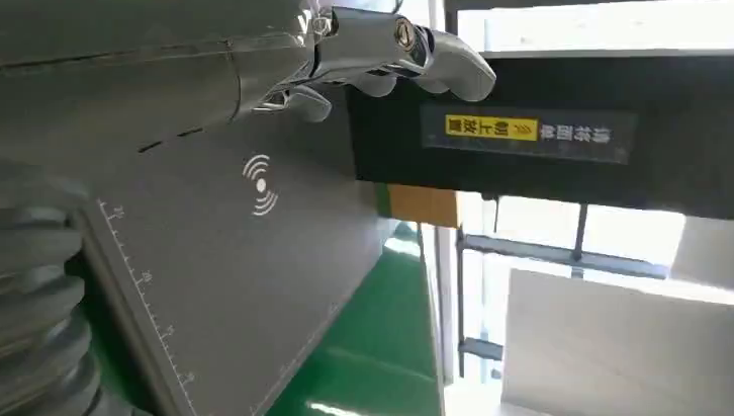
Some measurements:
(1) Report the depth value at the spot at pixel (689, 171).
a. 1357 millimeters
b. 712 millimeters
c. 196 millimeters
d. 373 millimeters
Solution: d
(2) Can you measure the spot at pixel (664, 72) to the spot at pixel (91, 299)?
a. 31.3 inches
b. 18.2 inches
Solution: b
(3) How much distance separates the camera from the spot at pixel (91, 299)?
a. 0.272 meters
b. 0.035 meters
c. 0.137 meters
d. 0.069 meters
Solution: a
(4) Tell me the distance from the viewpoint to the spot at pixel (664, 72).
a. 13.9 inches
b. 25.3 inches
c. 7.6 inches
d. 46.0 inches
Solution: a
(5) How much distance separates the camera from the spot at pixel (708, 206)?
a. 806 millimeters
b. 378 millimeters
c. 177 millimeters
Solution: b
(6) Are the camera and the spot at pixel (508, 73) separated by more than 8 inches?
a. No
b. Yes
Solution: b
